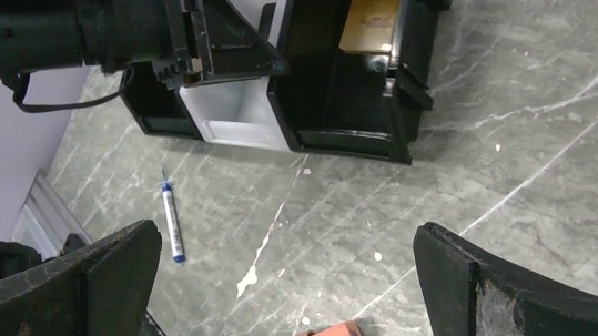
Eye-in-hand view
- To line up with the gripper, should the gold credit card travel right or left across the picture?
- Left.
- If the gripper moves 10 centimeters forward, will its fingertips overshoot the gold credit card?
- No.
